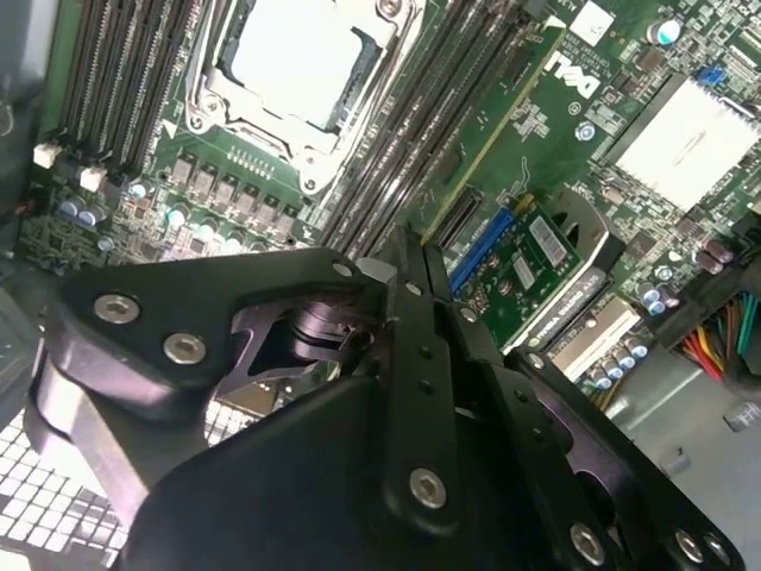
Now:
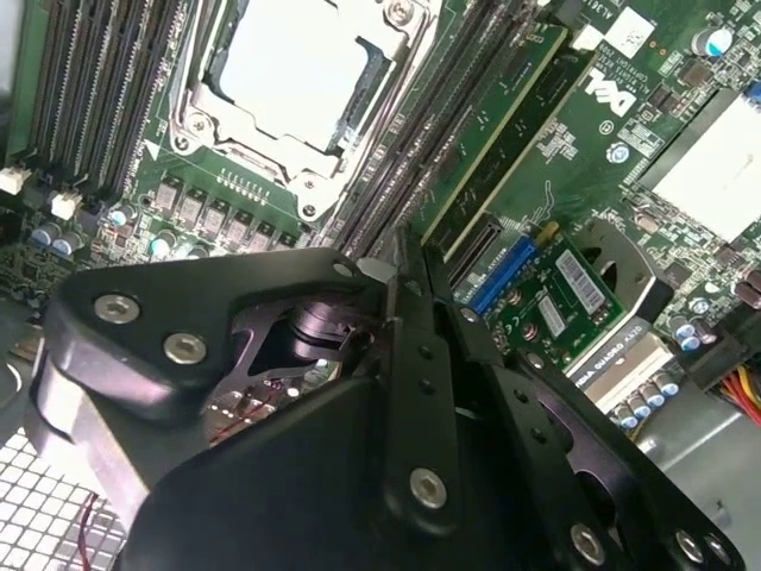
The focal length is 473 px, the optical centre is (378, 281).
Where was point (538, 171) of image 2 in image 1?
[514, 148]
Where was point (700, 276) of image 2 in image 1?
[664, 245]
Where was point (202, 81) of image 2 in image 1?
[216, 67]
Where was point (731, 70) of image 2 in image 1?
[682, 57]
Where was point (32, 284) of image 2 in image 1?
[58, 254]
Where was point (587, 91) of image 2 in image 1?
[557, 75]
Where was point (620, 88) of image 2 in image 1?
[585, 73]
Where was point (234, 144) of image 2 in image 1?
[244, 123]
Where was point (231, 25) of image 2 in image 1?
[241, 17]
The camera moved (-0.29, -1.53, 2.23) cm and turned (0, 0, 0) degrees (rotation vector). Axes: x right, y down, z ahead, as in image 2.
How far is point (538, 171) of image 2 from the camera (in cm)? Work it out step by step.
Same point in image 1: (514, 148)
Lens distortion: small
Without the rotation = (514, 148) rotated by (0, 0, 0) degrees = (514, 148)
Parallax in x = 514 - 538 = -24 px
Pixels from centre = 514 - 378 = 136 px
Depth = (focal length * move right - pixels from centre * move ahead) / parallax = (473 * (-0.29) - 136 * 2.23) / (-24) = (-137.17 - 303.28) / (-24) = -440.45 / (-24) = 18.4 cm
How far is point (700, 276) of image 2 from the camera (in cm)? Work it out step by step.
Same point in image 1: (664, 245)
Lens distortion: small
Without the rotation = (664, 245) rotated by (0, 0, 0) degrees = (664, 245)
Parallax in x = 664 - 700 = -36 px
Pixels from centre = 664 - 378 = 286 px
Depth = (focal length * move right - pixels from centre * move ahead) / parallax = (473 * (-0.29) - 286 * 2.23) / (-36) = (-137.17 - 637.78) / (-36) = -774.95 / (-36) = 21.5 cm
